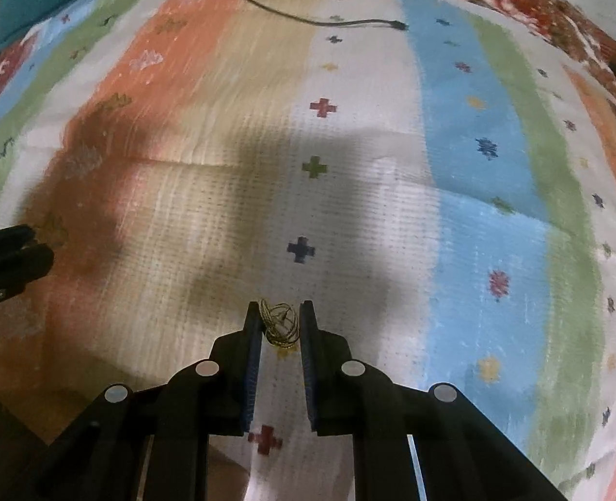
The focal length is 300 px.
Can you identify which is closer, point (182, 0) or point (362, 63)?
point (362, 63)

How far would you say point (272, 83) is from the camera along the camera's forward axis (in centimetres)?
21.6

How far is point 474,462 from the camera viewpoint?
0.05m

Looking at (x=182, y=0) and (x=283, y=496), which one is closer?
(x=283, y=496)

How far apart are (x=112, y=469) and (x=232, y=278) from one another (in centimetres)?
13.3

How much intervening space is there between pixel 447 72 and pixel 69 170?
1.188 feet

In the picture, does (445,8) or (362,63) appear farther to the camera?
(445,8)

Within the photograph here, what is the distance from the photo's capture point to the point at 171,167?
0.617ft

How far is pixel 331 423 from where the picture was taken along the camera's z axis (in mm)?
67

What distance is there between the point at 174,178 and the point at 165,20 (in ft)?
0.81

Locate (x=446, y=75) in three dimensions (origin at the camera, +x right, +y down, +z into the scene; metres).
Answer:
(0.142, -0.171, 0.236)

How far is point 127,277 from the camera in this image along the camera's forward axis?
16.2cm

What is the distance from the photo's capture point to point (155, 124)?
0.652 ft

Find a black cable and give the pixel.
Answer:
[316, 23]

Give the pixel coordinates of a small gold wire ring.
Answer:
(280, 323)

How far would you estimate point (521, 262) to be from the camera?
18.0cm

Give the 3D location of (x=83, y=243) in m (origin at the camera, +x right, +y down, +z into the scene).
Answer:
(-0.155, -0.004, 0.164)

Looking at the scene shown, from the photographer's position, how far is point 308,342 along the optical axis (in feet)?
0.31
